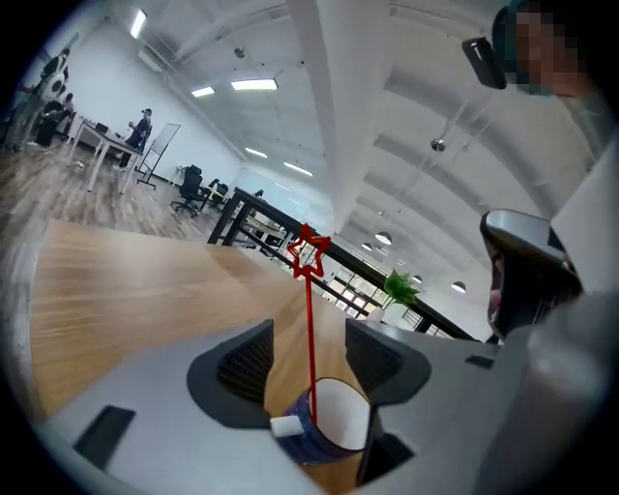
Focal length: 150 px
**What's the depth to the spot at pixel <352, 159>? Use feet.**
7.7

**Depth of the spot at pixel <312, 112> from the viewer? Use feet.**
8.6

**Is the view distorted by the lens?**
Yes, a strong fisheye effect

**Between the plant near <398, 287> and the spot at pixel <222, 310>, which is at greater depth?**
plant near <398, 287>

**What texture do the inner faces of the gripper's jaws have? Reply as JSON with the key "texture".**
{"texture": "ridged"}

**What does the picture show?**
A fisheye view from a gripper whose dark jaws are around a mug with a red star-topped stick above it, at a wooden table in a large white office.

